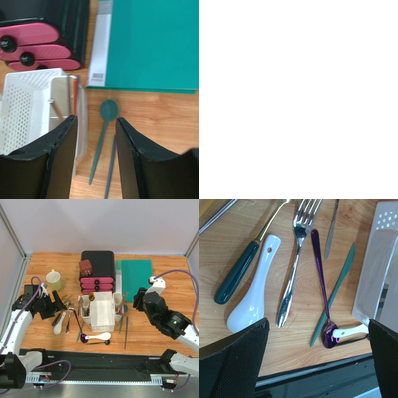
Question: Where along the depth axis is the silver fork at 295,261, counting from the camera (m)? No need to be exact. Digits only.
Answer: 0.25

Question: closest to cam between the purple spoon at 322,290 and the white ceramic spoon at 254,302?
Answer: white ceramic spoon

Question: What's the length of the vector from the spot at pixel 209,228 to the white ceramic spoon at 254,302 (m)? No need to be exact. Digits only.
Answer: 0.09

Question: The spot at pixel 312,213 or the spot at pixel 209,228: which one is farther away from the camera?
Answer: spot at pixel 312,213

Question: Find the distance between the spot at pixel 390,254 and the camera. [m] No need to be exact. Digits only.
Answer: 0.20

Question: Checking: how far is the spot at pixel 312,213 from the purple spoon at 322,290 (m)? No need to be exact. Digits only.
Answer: 0.11

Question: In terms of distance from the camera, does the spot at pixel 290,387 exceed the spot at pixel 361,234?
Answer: yes

